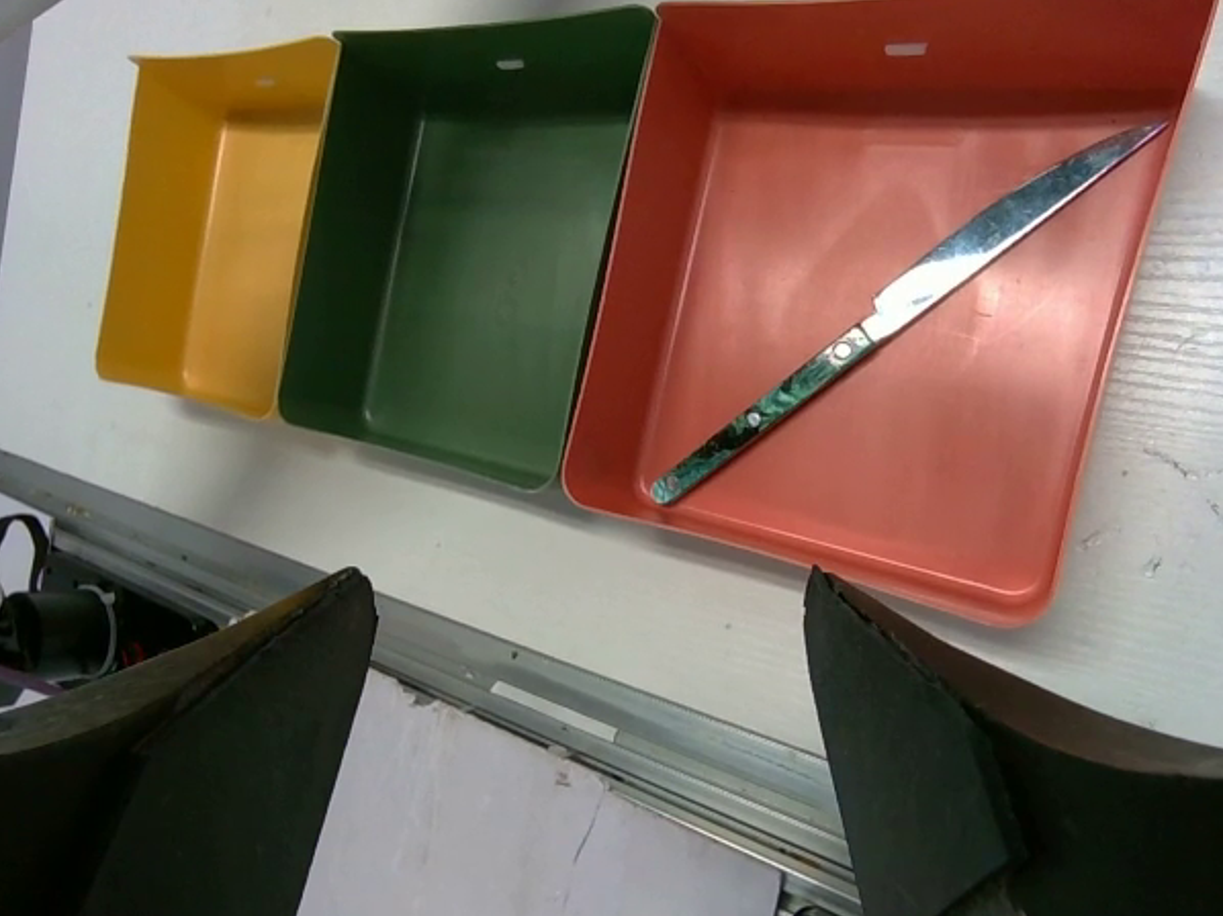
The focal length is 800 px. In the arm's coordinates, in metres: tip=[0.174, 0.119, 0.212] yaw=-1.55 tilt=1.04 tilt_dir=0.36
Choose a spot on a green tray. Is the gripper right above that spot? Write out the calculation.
Green tray: at (473, 148)
Going straight down, the gripper lands at: (855, 568)
Gap right in the image ≈ -0.201 m
Gap up in the image ≈ 0.222 m
Image right, in the arm's axes = (cos(yaw), sin(yaw)) = (cos(-1.55), sin(-1.55)) = (0.021, -1.000)
Image up, in the arm's axes = (-sin(yaw), cos(yaw)) = (1.000, 0.021)
Move = gap right * image right + gap up * image up = -0.201 * (0.021, -1.000) + 0.222 * (1.000, 0.021) = (0.218, 0.206) m
Target = tip + move = (0.174, 0.119) + (0.218, 0.206) = (0.392, 0.325) m
Distance to move = sqrt(0.218^2 + 0.206^2) = 0.300 m
Lined up (within 0.02 m)? 0.300 >= 0.02, so no
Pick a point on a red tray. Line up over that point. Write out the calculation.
Red tray: at (819, 138)
Going straight down, the gripper lands at: (855, 568)
Gap right in the image ≈ -0.012 m
Gap up in the image ≈ 0.182 m
Image right, in the arm's axes = (cos(yaw), sin(yaw)) = (cos(-1.55), sin(-1.55)) = (0.021, -1.000)
Image up, in the arm's axes = (-sin(yaw), cos(yaw)) = (1.000, 0.021)
Move = gap right * image right + gap up * image up = -0.012 * (0.021, -1.000) + 0.182 * (1.000, 0.021) = (0.182, 0.016) m
Target = tip + move = (0.174, 0.119) + (0.182, 0.016) = (0.356, 0.135) m
Distance to move = sqrt(0.182^2 + 0.016^2) = 0.183 m
Lined up before the move (within 0.02 m)? 0.183 >= 0.02, so no
